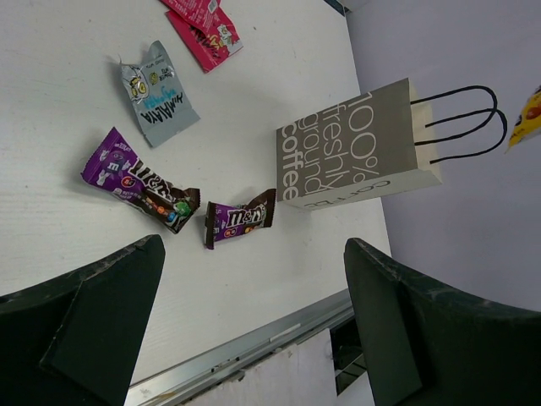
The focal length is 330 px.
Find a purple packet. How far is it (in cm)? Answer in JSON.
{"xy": [115, 169], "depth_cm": 31.9}
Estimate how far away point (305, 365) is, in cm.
51.2
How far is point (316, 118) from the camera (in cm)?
49.5
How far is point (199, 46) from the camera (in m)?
0.461
